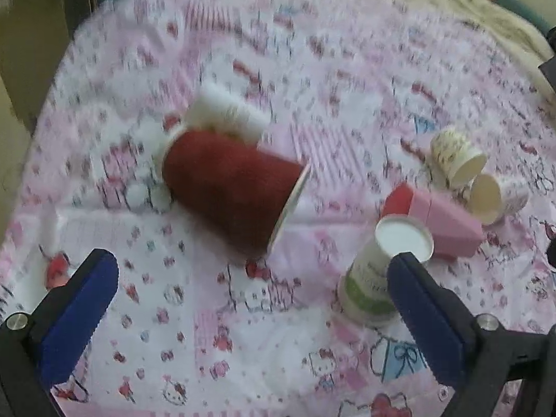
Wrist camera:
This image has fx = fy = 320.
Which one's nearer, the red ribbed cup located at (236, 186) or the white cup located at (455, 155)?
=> It's the red ribbed cup.
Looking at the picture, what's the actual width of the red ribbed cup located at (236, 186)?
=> Somewhere near 7.6 cm.
